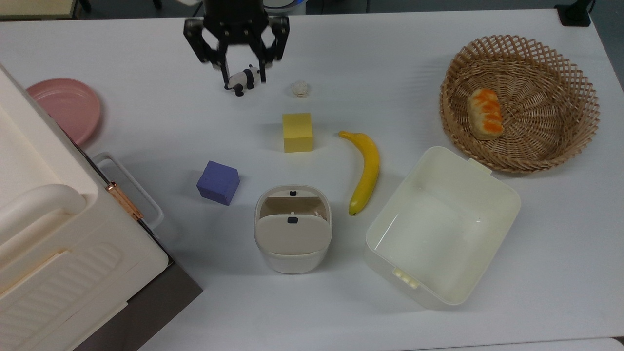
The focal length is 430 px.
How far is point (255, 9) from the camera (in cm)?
53.3
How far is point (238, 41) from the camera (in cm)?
58.6
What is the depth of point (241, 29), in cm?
57.0
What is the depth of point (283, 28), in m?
0.57
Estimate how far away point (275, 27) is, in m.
0.58
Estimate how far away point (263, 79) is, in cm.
64.7
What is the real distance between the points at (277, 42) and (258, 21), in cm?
4.1
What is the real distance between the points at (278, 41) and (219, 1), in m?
0.11
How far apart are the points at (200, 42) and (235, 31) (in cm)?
5.1
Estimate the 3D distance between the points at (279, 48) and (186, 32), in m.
0.12
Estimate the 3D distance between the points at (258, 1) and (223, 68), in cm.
12.7
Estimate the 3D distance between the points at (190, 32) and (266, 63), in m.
0.11
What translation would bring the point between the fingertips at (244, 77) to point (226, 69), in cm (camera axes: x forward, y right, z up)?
-1.1, -2.4, 1.0
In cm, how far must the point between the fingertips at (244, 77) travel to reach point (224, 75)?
3.3
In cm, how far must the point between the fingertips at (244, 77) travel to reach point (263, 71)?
4.0
